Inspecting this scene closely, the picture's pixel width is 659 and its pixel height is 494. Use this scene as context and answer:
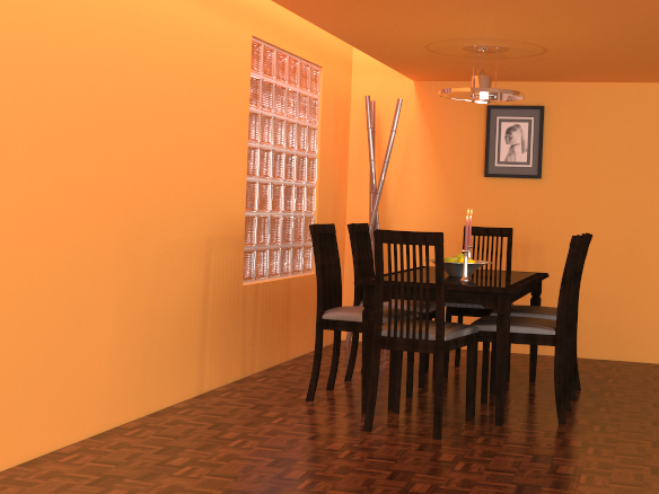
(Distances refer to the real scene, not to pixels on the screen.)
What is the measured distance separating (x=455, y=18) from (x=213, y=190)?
1.35 m

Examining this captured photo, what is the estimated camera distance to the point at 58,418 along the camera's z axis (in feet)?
11.7

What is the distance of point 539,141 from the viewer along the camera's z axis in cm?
617

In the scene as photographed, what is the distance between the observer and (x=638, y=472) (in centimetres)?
344

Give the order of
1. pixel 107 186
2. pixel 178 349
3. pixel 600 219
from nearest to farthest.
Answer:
pixel 107 186 → pixel 178 349 → pixel 600 219

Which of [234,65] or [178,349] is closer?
[178,349]

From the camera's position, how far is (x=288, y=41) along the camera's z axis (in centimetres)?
545

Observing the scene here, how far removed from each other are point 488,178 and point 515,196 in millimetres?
208

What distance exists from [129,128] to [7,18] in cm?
81

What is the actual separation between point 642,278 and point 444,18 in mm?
2533

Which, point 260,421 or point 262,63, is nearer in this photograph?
point 260,421

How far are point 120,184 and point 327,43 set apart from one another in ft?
8.34

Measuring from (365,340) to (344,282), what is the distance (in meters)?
2.33

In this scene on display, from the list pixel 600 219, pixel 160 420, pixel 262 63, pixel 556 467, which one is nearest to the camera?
pixel 556 467

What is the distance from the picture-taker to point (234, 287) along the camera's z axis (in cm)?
494

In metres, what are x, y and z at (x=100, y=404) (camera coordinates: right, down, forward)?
(-0.85, 0.59, 3.83)

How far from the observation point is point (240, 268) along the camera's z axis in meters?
5.00

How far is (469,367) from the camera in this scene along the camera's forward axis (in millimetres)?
4198

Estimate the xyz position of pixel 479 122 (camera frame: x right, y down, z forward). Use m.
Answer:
(0.95, -0.79, 6.31)

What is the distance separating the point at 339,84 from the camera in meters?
6.32

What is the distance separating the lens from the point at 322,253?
461 cm

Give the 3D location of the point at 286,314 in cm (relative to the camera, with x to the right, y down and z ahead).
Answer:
(-24, 37, 563)

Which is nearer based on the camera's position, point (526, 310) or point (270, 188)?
point (526, 310)
